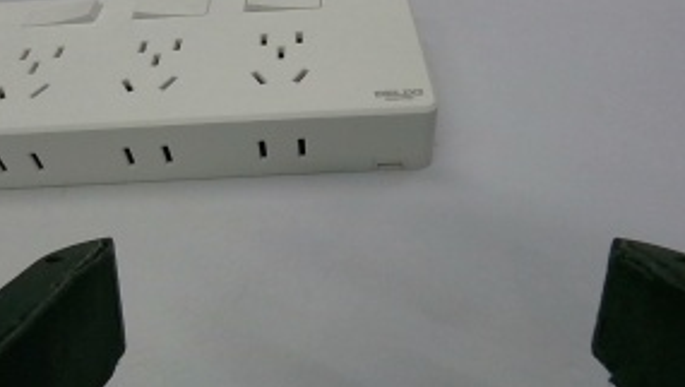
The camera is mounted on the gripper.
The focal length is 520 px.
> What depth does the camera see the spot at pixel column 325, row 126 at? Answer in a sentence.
It's 0.164 meters away.
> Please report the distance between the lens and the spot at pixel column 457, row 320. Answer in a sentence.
That's 0.137 meters.
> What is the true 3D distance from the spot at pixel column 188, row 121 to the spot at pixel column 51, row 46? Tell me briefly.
About 0.073 meters.
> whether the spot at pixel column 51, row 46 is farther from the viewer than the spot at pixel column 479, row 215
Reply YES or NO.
YES
